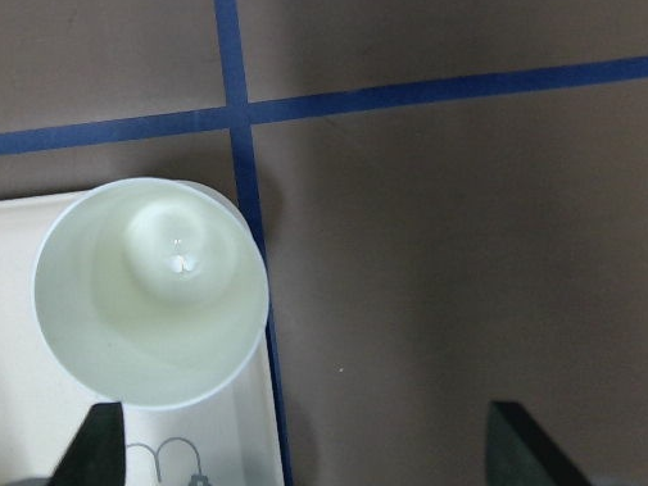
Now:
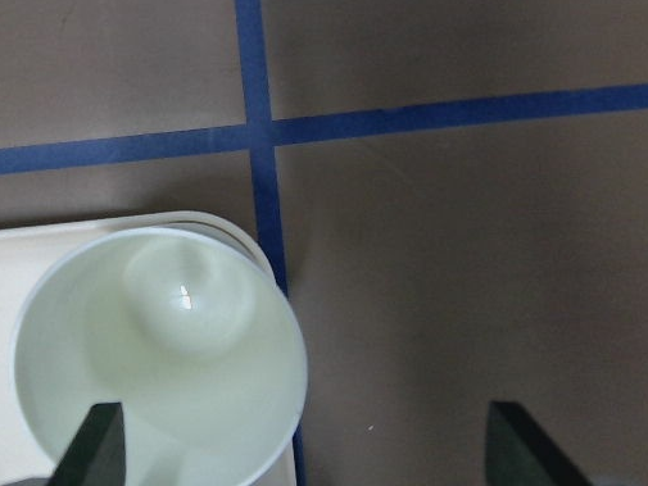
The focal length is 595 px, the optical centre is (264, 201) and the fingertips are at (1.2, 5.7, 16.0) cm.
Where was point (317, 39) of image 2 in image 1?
[287, 32]
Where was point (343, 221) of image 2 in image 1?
[312, 189]
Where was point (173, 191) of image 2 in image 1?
[165, 166]
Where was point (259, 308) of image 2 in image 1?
[237, 261]
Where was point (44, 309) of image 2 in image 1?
[56, 254]
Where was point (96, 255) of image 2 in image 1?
[99, 211]
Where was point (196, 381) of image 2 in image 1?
[186, 324]
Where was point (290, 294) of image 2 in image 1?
[267, 253]
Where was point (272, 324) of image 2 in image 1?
[249, 274]
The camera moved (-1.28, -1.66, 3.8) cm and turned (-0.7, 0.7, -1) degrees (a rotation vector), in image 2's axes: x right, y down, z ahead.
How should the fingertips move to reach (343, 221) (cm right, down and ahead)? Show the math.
Match in image 1: (312, 189)
Lens distortion: small
Without the rotation = (312, 189) rotated by (0.7, -0.7, 1) degrees = (305, 183)
Shift in x = 305 - 343 = -38 px
Pixels from centre = 305 - 264 = 41 px
Depth = (focal length * move right - pixels from centre * move ahead) / shift = (595 * (-1.28) - 41 * 3.8) / (-38) = (-761.6 - 155.8) / (-38) = -917.4 / (-38) = 24.1 cm
Right of the camera = (x - centre x) * depth / focal length = (343 - 264) * 24.1 / 595 = 3.2 cm
Down from the camera = (y - centre y) * depth / focal length = (221 - 201) * 24.1 / 595 = 0.8 cm
From the fingertips = (right, down, depth) - fingertips = (3.2, 0.8, 24.1) - (1.2, 5.7, 16.0) = (2.0, -4.9, 8.1) cm
Between the fingers? no
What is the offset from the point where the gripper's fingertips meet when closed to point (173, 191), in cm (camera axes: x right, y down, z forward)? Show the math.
Match in image 1: (165, 166)
Lens distortion: small
Without the rotation = (165, 166) rotated by (0.7, -0.7, 1) degrees = (158, 157)
Shift in y = 157 - 191 = -34 px
Pixels from centre = 157 - 201 = -44 px
Depth = (focal length * move down - pixels from centre * move ahead) / shift = (595 * (-1.66) - (-44) * 3.8) / (-34) = (-987.7 - (-167.2)) / (-34) = -820.5 / (-34) = 24.1 cm
Right of the camera = (x - centre x) * depth / focal length = (173 - 264) * 24.1 / 595 = -3.7 cm
Down from the camera = (y - centre y) * depth / focal length = (191 - 201) * 24.1 / 595 = -0.4 cm
From the fingertips = (right, down, depth) - fingertips = (-3.7, -0.4, 24.1) - (1.2, 5.7, 16.0) = (-4.9, -6.1, 8.1) cm
Between the fingers? no
